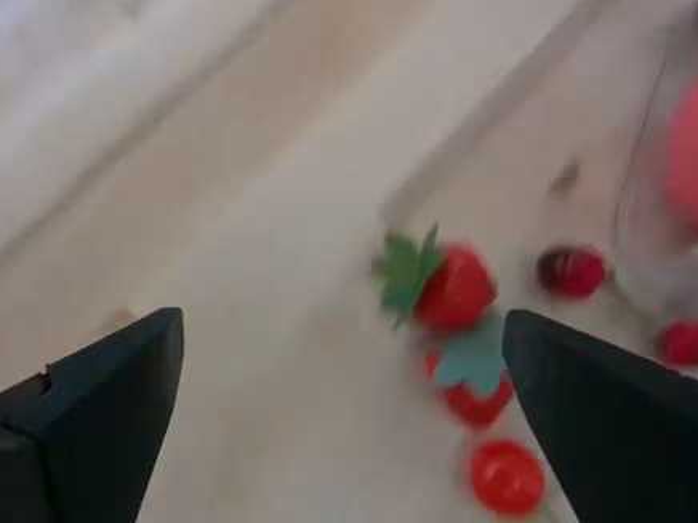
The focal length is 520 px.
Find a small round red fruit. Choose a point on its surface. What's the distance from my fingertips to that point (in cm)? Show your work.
Where the fingertips would meet: at (347, 330), depth ≈ 11.0 cm
Small round red fruit: at (506, 474), depth ≈ 17.6 cm
Ahead = object depth - fingertip depth = 17.6 - 11.0 = 6.6 cm
Right of the fingertips ≈ 6.1 cm
Down from the fingertips ≈ 6.1 cm
Straight-line distance = √(ahead² + right² + down²) = √(6.6² + 6.1² + 6.1²) = 10.9 cm
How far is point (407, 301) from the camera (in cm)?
19.2
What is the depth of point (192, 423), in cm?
19.4
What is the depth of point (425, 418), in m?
0.197
